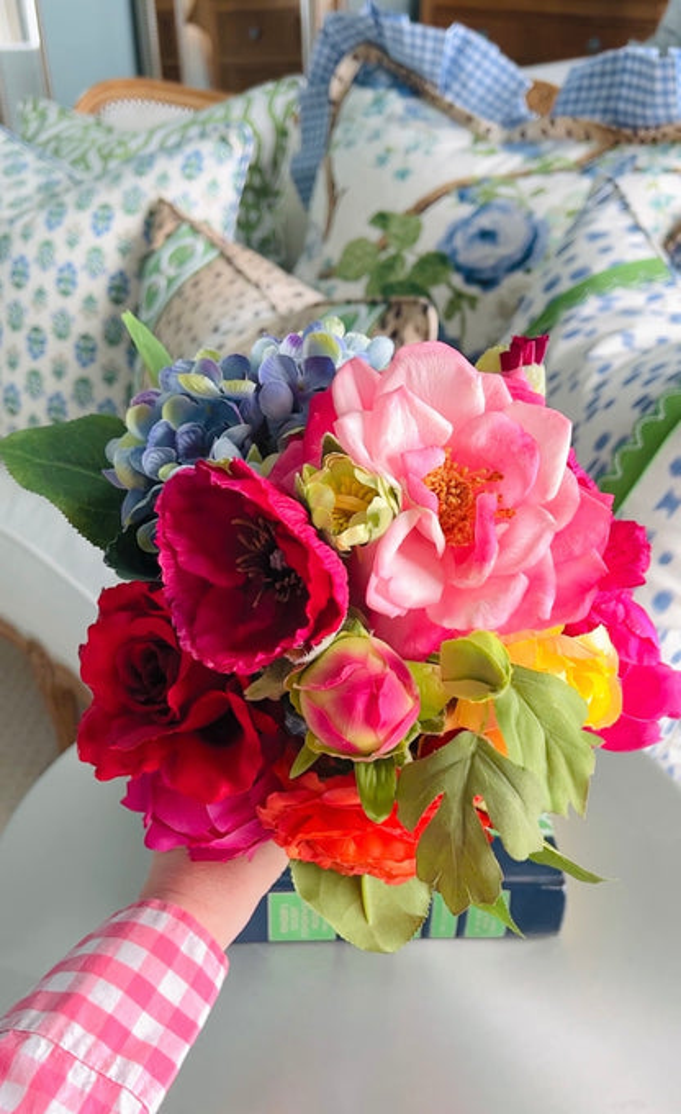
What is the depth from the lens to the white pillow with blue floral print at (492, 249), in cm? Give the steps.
Edges: (320, 166), (555, 249)
Physical span parallel to the image plane: about 26.1 cm
Span in the image = sqrt((555 - 320)^2 + (249 - 166)^2) = 249 px
Focal length: about 930 px
Depth = focal length * physical span / span in the image = 930 * 26.1 / 249 = 97.5 cm
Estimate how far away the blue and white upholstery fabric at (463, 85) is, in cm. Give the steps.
Edges: (291, 174), (525, 80)
Physical span parallel to the image plane: about 28.1 cm
Span in the image = sqrt((525 - 291)^2 + (174 - 80)^2) = 252 px
Depth = focal length * physical span / span in the image = 930 * 28.1 / 252 = 103.7 cm
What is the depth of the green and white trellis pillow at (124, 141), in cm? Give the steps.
Edges: (21, 136), (297, 136)
Physical span parallel to the image plane: about 37.9 cm
Span in the image = 297 - 21 = 276 px
Depth = focal length * physical span / span in the image = 930 * 37.9 / 276 = 127.7 cm
